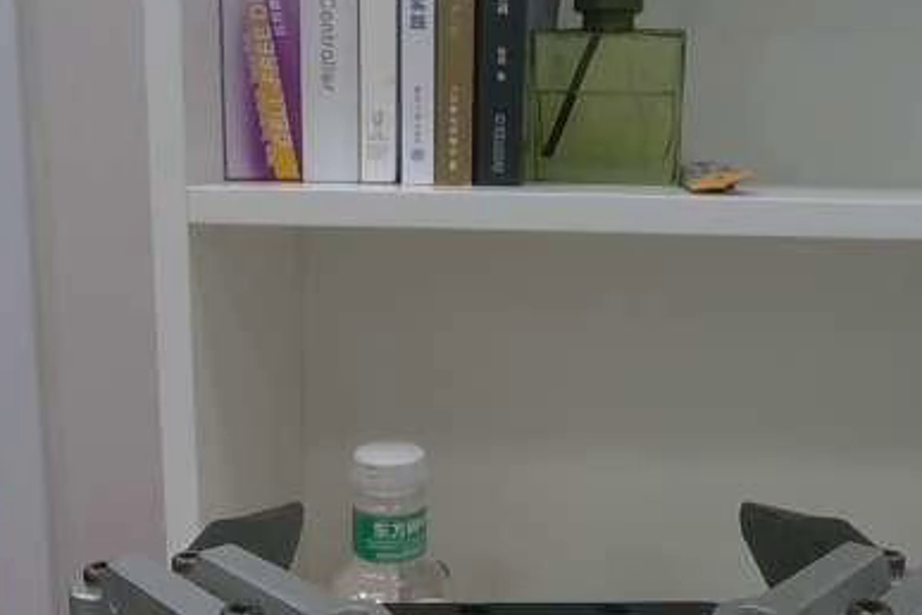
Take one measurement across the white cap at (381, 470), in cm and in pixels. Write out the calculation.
Real span: about 3.9 cm
Opposite edges: (353, 470), (427, 470)
Span in the image = 427 - 353 = 74 px
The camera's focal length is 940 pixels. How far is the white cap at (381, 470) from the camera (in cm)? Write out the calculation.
Depth = focal length * real span / span in the image = 940 * 3.9 / 74 = 49.5 cm
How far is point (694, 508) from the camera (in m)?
0.726
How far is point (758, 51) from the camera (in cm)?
66.4
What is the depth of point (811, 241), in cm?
68.5
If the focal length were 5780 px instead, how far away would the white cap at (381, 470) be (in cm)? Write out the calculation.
Depth = focal length * real span / span in the image = 5780 * 3.9 / 74 = 304.6 cm
